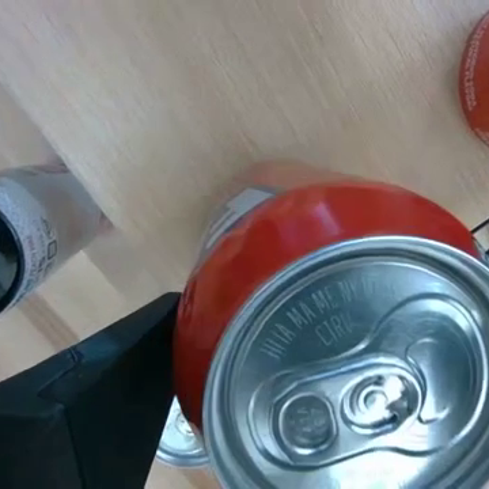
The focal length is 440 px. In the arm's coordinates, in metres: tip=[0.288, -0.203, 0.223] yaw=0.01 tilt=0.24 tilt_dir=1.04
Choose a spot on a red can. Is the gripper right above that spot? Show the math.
Red can: pixel (372, 367)
Going straight down, the gripper lands at: (337, 315)
Offset right in the image: about -0.002 m
Offset up in the image: about 0.002 m
Image right, in the arm's axes = (cos(yaw), sin(yaw)) = (cos(0.01), sin(0.01)) = (1.000, 0.010)
Image up, in the arm's axes = (-sin(yaw), cos(yaw)) = (-0.010, 1.000)
Move = offset right * image right + offset up * image up = -0.002 * (1.000, 0.010) + 0.002 * (-0.010, 1.000) = (-0.002, 0.002) m
New position = tip + move = (0.288, -0.203) + (-0.002, 0.002) = (0.286, -0.201) m
Length of the move = sqrt((-0.002)^2 + 0.002^2) = 0.003 m
Lined up (within 0.02 m)? 0.003 < 0.02, so yes
